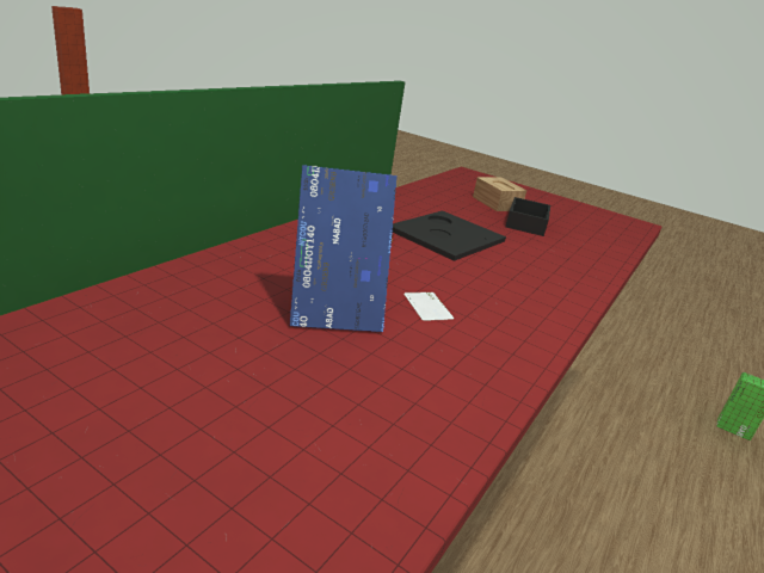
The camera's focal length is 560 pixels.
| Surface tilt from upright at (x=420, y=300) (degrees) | 90 |
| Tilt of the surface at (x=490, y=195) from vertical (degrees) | 0 |
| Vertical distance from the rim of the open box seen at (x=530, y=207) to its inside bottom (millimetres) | 35 |
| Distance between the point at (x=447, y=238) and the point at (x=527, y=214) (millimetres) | 245 |
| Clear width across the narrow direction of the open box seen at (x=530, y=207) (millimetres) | 79 |
